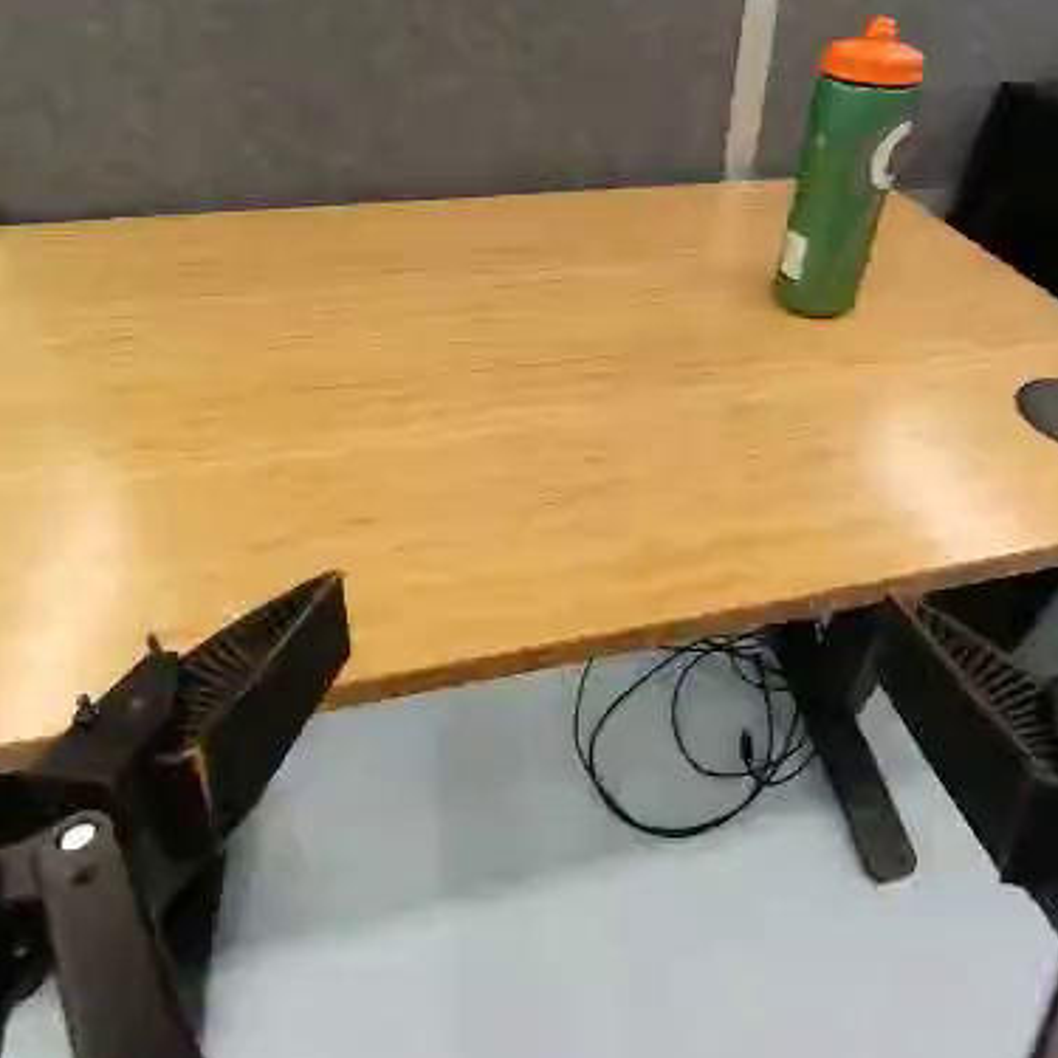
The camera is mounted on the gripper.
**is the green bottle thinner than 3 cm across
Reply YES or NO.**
NO

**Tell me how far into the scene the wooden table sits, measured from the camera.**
49.1 cm

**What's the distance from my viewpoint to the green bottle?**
51.2 cm

